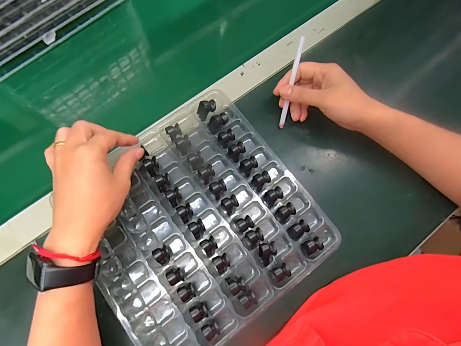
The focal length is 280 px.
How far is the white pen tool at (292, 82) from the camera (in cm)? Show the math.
Edges: (302, 36), (280, 128)
True span parallel to the image plane ≈ 12.5 cm
Apparent span = sqrt((302 - 280)^2 + (128 - 36)^2) = 95 px
Distance = focal length * true span / apparent span = 280 * 12.5 / 95 = 36.8 cm
